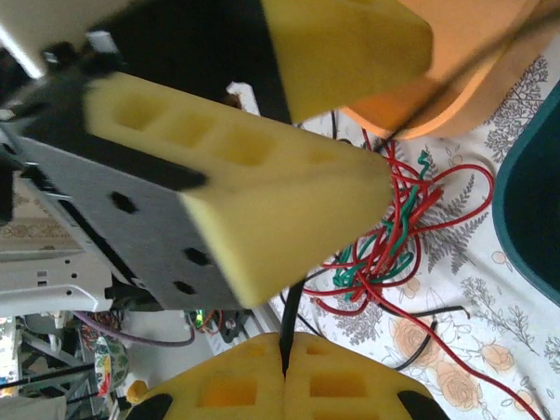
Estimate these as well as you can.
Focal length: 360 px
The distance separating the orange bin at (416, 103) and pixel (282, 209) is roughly 25 centimetres.
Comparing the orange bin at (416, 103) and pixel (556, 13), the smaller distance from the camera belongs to pixel (556, 13).
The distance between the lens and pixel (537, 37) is 22 centimetres.
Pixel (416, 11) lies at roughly 29 centimetres from the camera.
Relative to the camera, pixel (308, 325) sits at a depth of 36 centimetres.
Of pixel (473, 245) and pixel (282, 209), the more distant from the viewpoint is pixel (473, 245).
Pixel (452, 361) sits 26 centimetres from the camera.
